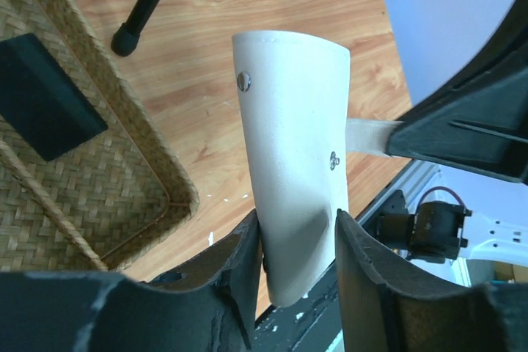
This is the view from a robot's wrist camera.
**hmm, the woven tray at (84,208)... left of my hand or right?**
left

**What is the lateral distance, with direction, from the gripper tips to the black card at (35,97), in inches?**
left 8.0in

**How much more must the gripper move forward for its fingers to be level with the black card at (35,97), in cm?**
11.9cm

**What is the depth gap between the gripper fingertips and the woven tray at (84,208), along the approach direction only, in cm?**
6.4cm

